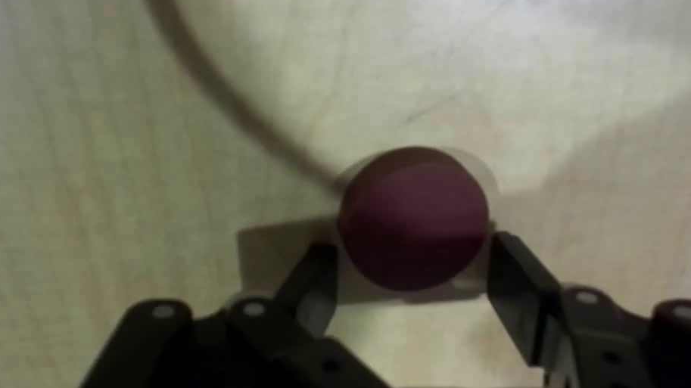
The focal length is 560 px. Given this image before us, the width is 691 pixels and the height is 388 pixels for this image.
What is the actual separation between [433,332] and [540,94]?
79mm

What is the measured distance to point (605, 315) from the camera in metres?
0.12

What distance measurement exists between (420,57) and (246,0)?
0.04m

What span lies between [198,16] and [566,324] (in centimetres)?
10.7

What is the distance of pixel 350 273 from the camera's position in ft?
0.53

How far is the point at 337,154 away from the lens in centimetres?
14.7

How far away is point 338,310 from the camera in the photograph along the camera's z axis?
6.56 inches

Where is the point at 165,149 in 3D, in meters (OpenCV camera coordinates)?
(-0.045, -0.011, 0.138)

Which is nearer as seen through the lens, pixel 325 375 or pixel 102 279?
pixel 325 375

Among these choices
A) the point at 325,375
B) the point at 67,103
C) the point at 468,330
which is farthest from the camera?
the point at 468,330

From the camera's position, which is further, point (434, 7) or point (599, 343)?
point (434, 7)

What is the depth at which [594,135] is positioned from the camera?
160 millimetres

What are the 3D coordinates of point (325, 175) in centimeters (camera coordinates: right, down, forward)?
(-0.6, -0.5, 14.9)

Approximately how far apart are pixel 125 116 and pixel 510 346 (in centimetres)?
13.9

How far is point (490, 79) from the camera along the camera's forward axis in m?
0.15

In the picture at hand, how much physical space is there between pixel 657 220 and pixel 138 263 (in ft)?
0.51

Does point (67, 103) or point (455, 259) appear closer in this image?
point (67, 103)

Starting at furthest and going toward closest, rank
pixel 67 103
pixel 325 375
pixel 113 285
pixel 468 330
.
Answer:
pixel 468 330, pixel 113 285, pixel 67 103, pixel 325 375

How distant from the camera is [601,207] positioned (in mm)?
171

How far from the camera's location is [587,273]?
180 mm

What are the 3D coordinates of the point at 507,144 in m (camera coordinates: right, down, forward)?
(0.044, -0.014, 0.156)

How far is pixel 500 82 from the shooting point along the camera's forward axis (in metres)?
0.15
